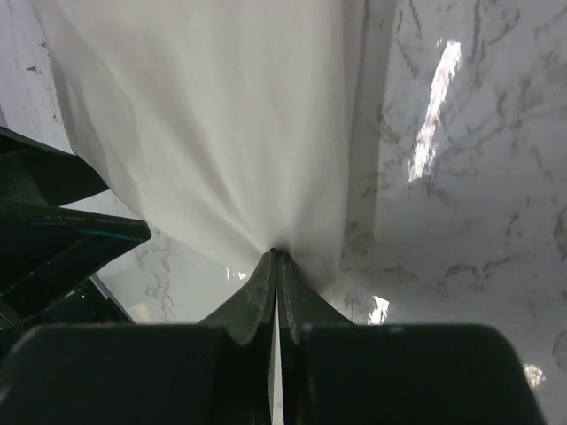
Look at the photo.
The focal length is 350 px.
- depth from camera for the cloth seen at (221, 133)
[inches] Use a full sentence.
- The estimated depth of the cloth seen at (221, 133) from the camera is 5.9 in.
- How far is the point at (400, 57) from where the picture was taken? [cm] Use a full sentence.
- From the lens, the point at (400, 57) is about 9.0 cm away.
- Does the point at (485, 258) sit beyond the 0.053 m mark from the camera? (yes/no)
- Yes
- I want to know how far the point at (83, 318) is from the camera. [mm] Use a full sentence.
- The distance between the lens and the point at (83, 318) is 504 mm.
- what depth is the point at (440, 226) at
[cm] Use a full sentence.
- In this image, the depth of the point at (440, 226) is roughly 9.9 cm.
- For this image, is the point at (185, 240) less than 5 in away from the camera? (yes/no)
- No
